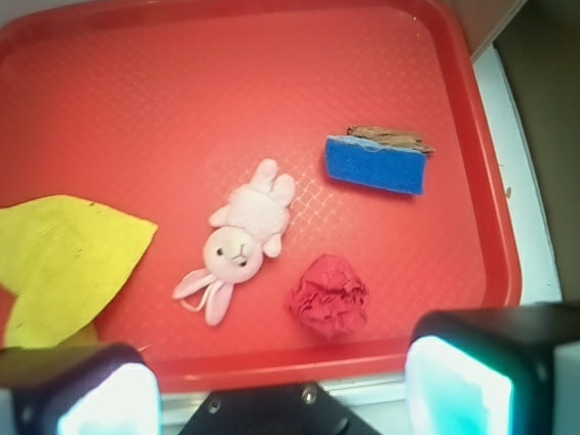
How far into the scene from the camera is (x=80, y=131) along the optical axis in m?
0.250

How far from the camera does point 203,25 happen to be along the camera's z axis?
0.273 metres

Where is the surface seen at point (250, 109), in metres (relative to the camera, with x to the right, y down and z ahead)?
(-0.030, -0.082, 0.258)

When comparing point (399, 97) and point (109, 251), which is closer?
point (109, 251)

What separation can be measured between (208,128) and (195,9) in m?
0.108

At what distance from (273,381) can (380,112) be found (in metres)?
0.208

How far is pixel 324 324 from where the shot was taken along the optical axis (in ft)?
0.622

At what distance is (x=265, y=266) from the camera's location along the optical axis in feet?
0.766

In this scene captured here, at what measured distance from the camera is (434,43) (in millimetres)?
277

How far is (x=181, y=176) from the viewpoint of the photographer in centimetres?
24.4

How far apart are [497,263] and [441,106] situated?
12.7 centimetres

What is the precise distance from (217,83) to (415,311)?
0.224 metres

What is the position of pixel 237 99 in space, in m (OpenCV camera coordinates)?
(-0.040, -0.091, 0.259)

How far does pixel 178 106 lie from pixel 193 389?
20.1cm

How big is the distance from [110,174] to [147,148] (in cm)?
3.3

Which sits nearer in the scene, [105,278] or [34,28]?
[105,278]

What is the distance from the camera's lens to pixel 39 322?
178 millimetres

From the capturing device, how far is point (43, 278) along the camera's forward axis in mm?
198

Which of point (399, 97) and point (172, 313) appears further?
point (399, 97)

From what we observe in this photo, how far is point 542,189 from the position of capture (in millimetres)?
265

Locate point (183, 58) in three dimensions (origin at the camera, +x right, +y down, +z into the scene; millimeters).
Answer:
(-85, -126, 266)
